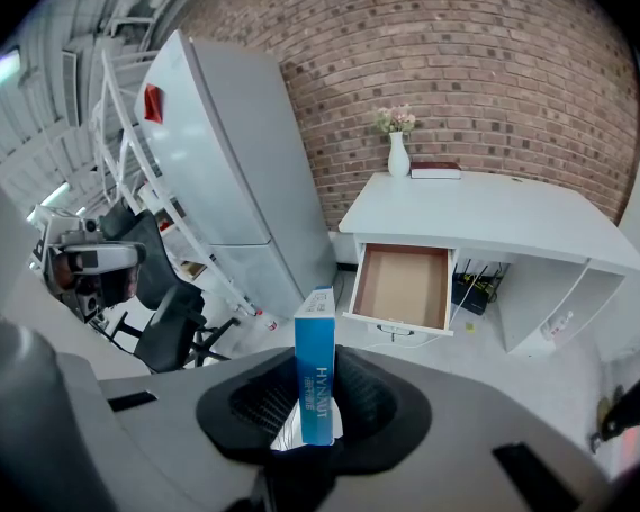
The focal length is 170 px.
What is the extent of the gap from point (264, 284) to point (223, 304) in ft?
2.781

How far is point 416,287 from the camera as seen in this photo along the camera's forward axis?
586 mm

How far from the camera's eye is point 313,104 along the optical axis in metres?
0.813

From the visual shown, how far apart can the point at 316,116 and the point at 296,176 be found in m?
0.405

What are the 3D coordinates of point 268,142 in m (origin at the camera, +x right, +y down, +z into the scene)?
(-0.227, -0.508, 0.667)

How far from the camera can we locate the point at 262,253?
0.775 m

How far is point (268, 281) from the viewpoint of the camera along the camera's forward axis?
0.946 meters

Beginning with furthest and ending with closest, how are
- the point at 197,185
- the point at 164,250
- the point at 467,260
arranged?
the point at 467,260
the point at 164,250
the point at 197,185

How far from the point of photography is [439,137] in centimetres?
69.1

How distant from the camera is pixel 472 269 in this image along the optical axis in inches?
37.99

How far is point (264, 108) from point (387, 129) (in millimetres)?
574

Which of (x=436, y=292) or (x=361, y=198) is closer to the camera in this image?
(x=436, y=292)

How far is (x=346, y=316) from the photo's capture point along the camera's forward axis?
50.9cm

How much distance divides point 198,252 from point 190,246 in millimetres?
352

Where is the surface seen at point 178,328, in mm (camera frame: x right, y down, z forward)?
(-728, 366, 681)

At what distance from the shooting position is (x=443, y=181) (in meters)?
0.652

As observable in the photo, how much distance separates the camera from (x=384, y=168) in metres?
0.920

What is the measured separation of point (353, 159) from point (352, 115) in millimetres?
252

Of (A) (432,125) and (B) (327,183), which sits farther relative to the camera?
(B) (327,183)

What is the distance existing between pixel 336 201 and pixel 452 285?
3.363 ft

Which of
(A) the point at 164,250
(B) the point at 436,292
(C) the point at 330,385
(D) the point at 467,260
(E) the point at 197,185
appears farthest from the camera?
(D) the point at 467,260

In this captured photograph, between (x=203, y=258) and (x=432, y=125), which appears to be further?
(x=203, y=258)

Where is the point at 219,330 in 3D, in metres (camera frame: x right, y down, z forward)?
(-0.760, 0.561, 1.117)
